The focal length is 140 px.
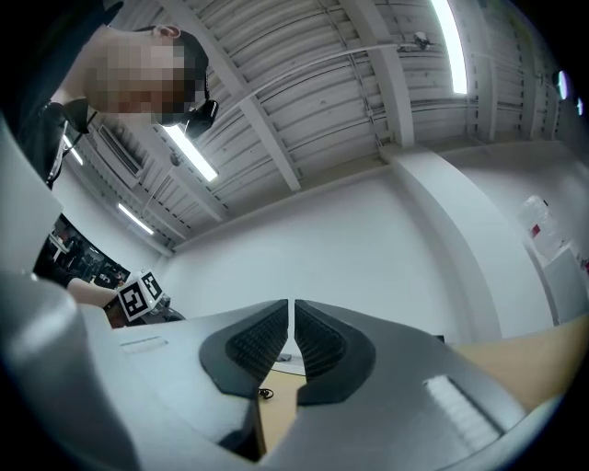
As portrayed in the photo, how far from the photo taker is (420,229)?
3.189ft

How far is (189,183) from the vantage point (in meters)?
2.004

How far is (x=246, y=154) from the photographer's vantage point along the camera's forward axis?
1819 mm

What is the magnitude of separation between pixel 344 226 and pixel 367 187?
64.7 centimetres

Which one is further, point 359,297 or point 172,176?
point 172,176

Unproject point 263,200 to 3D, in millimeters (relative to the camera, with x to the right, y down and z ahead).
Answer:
(-535, -589, 2282)

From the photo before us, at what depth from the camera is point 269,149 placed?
1509mm

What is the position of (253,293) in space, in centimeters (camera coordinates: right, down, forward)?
(-45.8, 64.9, 142.4)

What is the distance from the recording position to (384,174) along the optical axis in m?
1.534

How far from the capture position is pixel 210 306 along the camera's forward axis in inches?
63.27

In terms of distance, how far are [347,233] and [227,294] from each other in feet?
5.253

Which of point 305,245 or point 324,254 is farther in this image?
point 305,245

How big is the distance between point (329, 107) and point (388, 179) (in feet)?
3.750

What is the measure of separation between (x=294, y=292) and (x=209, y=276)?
62.04 inches

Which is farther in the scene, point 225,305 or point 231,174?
point 231,174

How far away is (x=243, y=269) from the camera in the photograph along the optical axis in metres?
1.708

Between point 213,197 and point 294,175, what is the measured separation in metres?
1.694

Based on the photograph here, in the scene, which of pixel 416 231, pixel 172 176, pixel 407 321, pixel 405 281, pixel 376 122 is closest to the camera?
pixel 407 321

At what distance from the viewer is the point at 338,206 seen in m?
1.581

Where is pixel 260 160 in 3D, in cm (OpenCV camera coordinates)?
(-51.2, -110.9, 189.7)

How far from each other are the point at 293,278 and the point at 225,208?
2145 millimetres

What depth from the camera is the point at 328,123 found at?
1.460m

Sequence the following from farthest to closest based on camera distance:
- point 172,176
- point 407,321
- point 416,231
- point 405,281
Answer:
point 172,176, point 416,231, point 405,281, point 407,321
